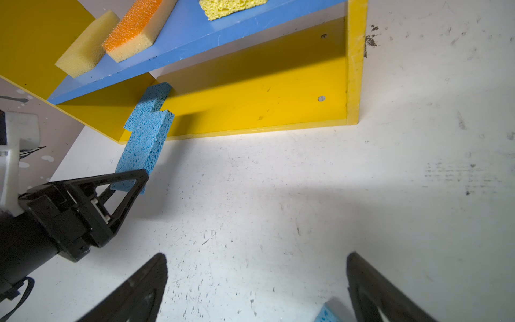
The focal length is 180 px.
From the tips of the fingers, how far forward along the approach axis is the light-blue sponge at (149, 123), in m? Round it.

0.21 m

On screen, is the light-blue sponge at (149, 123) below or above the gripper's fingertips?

Above

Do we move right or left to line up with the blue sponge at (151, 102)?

Left

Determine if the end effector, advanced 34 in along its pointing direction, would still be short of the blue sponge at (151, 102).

No

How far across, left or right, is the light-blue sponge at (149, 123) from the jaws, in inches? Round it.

Left by 7 in

